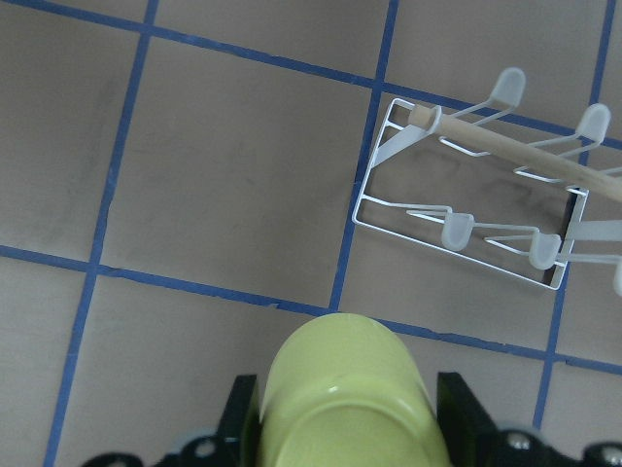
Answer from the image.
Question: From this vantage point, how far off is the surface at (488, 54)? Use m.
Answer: Estimated at 0.476 metres.

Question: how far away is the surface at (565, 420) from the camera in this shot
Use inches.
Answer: Roughly 18.9 inches.

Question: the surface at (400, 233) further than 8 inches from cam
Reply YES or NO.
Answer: YES

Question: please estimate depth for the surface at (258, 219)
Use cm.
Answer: Looks like 45.3 centimetres.

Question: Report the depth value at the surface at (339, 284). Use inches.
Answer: Estimated at 18.1 inches.

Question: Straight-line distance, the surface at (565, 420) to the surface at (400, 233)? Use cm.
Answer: That's roughly 26.8 centimetres.

